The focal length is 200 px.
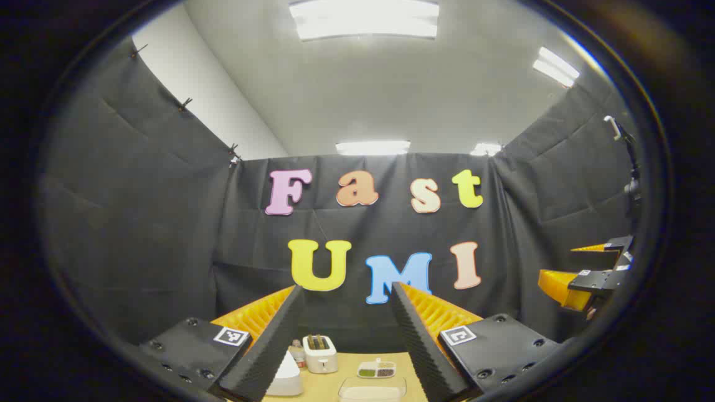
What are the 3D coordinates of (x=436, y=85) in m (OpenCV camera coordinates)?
(1.046, -1.668, 1.988)

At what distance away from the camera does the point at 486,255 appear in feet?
2.78

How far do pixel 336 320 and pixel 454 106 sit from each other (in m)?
3.04

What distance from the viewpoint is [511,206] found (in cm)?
83.7

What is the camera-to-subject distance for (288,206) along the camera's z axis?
1.22m

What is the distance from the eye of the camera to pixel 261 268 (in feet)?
3.45

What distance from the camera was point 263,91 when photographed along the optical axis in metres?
2.13

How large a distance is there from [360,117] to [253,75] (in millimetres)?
1692

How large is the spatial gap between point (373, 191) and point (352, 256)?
44.1 centimetres

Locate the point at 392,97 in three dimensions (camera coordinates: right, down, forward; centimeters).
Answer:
(47.3, -154.7, 225.7)

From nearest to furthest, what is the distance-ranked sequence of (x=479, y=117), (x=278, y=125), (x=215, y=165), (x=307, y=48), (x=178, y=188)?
(x=178, y=188) → (x=215, y=165) → (x=307, y=48) → (x=479, y=117) → (x=278, y=125)

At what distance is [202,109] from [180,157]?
45.55 inches

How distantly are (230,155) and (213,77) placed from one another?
1446mm

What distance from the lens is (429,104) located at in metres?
2.31

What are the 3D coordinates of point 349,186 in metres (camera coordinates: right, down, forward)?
(-0.051, -0.097, 1.207)

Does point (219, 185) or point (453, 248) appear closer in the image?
point (453, 248)

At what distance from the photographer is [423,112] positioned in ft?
8.04

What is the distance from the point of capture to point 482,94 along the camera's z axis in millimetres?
1941

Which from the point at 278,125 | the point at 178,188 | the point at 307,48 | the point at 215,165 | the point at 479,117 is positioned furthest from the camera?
the point at 278,125

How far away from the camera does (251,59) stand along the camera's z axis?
1.58 meters

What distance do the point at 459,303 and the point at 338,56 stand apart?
8.995ft

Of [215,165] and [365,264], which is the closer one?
[365,264]

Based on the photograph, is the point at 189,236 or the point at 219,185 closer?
the point at 189,236
